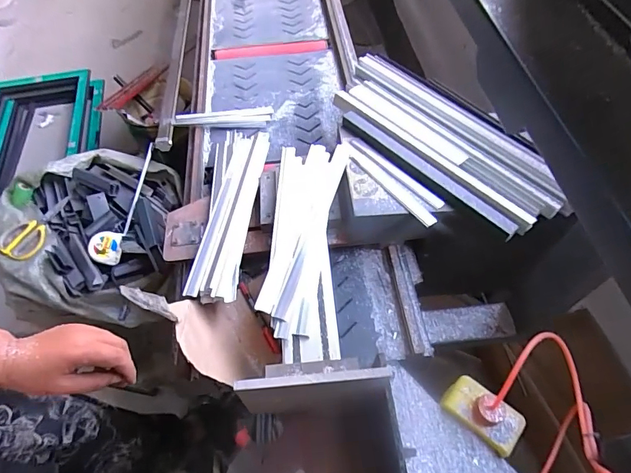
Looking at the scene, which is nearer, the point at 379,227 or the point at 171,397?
the point at 379,227

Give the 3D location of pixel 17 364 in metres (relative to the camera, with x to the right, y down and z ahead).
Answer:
(-0.302, 0.130, 0.408)

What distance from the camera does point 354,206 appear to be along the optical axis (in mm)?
660

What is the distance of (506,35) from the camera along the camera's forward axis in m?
0.29

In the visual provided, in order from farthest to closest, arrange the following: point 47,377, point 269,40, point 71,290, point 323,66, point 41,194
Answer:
point 269,40 → point 323,66 → point 41,194 → point 71,290 → point 47,377

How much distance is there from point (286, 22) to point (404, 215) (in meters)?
0.82

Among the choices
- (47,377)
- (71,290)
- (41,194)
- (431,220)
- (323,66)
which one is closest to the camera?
(47,377)

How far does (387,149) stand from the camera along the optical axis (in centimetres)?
72.3

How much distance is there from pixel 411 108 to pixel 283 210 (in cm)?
31.3

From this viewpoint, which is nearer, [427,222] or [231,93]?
[427,222]

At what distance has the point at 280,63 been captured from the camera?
1.06 metres

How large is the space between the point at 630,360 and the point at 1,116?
8.543ft

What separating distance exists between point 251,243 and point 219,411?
705 mm

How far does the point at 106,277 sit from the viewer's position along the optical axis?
83.5 cm

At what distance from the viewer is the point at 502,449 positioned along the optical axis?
559 mm

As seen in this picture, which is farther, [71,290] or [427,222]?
[71,290]

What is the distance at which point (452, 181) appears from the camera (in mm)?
673

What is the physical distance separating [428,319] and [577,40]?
50.5cm

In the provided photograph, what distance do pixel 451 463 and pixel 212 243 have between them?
479 millimetres

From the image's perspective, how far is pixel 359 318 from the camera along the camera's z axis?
683mm

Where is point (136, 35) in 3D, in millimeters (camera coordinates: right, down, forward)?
(-1080, -1212, 2442)

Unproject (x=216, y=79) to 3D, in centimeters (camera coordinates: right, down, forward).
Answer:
(-25.6, -40.5, 105.3)

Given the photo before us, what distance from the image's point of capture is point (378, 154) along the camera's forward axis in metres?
0.72
